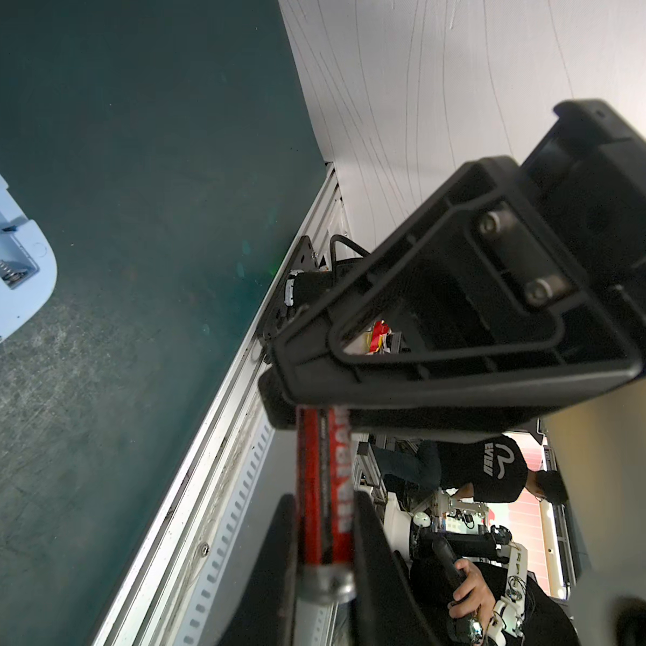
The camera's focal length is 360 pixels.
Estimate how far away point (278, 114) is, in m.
0.494
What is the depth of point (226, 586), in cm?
38.2
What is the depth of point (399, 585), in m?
0.065
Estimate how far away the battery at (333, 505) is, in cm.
9.3
